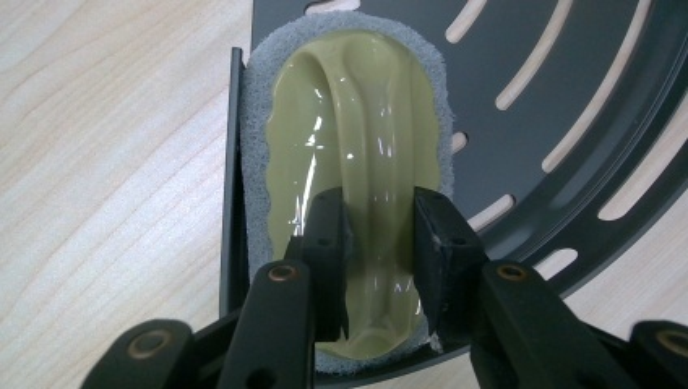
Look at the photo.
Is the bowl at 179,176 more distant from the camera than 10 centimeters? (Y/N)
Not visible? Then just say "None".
None
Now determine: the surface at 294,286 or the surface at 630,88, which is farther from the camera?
The surface at 630,88.
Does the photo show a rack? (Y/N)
Y.
